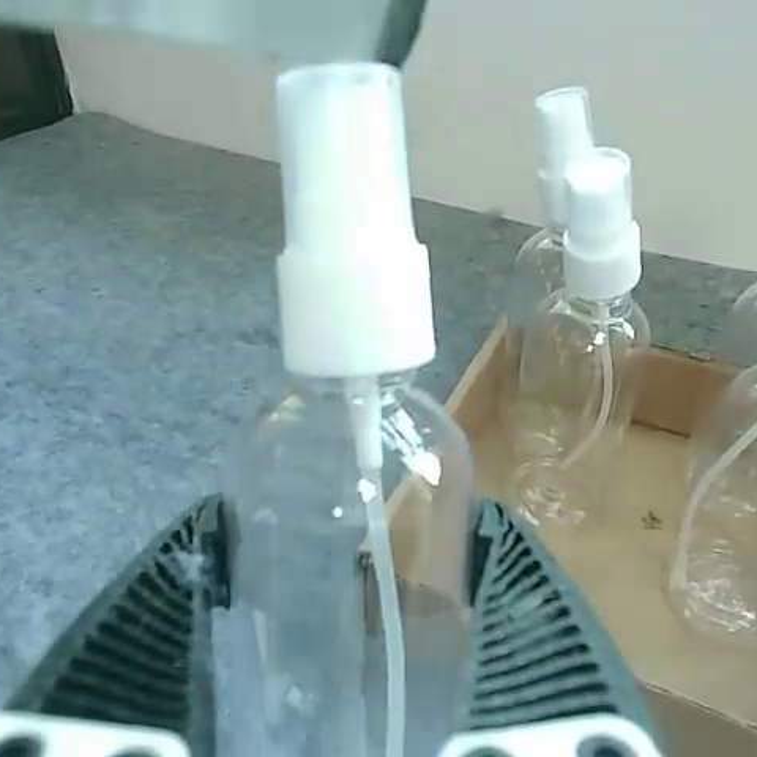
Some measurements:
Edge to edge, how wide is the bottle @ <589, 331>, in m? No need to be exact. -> Edge to edge, the bottle @ <589, 331> spans 0.04 m.
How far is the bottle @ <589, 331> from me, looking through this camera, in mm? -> Measured from the camera, the bottle @ <589, 331> is 227 mm away.
